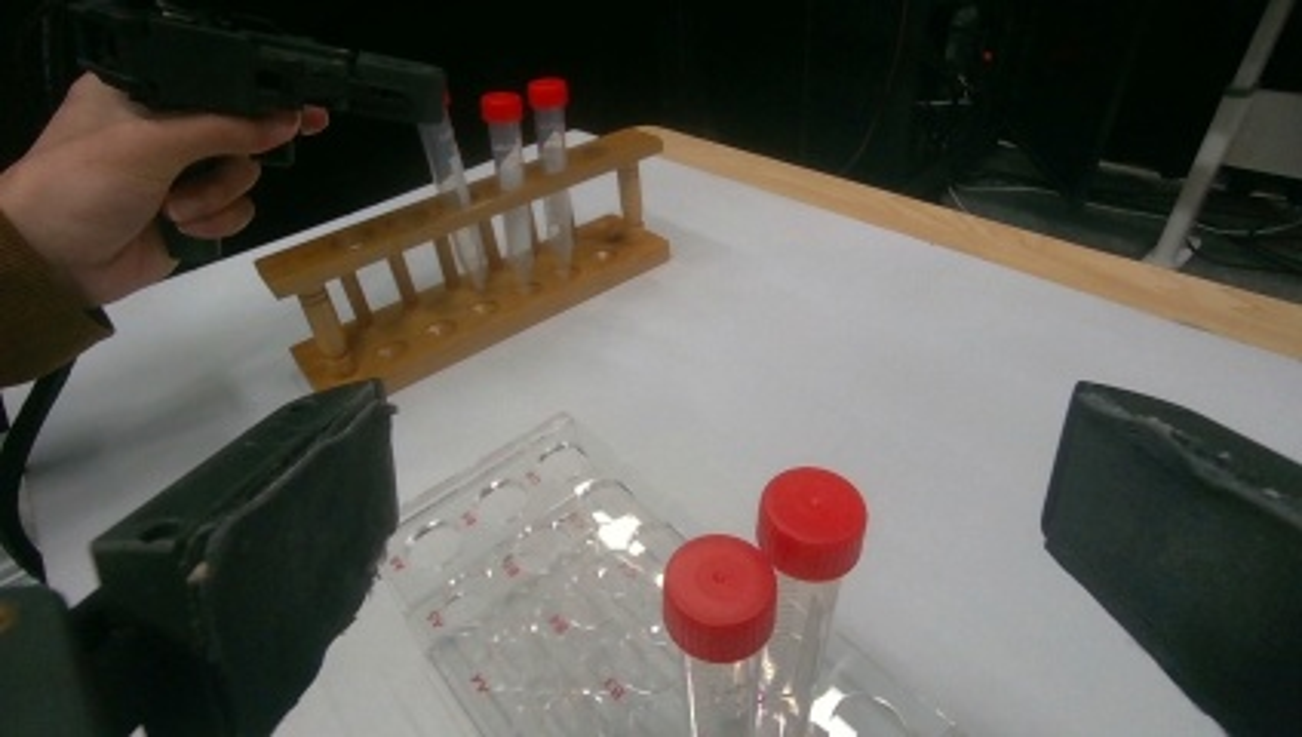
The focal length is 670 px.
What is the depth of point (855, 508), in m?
0.130
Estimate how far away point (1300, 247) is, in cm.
151.9
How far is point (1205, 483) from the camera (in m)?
0.064
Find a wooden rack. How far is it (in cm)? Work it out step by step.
Pixel: (403, 339)
Endpoints: (311, 329), (641, 212)
Apparent size = √((641 − 311)² + (329 − 212)²) = 350 px
Real size ≈ 21.9 cm
Distance from the camera = focal length × real size / apparent size = 670 × 21.9 / 350 = 41.9 cm
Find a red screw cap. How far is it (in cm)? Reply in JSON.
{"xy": [498, 102], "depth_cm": 35.0}
